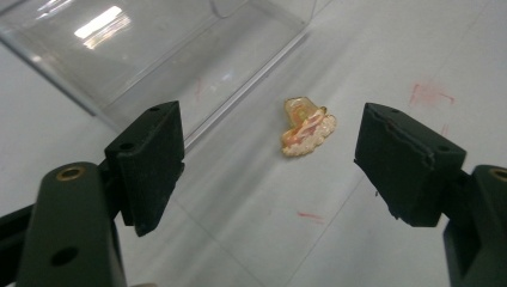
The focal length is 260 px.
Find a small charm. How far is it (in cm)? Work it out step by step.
Pixel: (312, 123)
Edge pixels: (306, 153), (311, 101)
Apparent size = sqrt((311 - 306)^2 + (153 - 101)^2) = 52 px
True size ≈ 3.0 cm
Distance = focal length * true size / apparent size = 260 * 3.0 / 52 = 15.0 cm
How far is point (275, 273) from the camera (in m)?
0.125
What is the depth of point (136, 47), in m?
0.182
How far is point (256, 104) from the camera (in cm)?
16.4
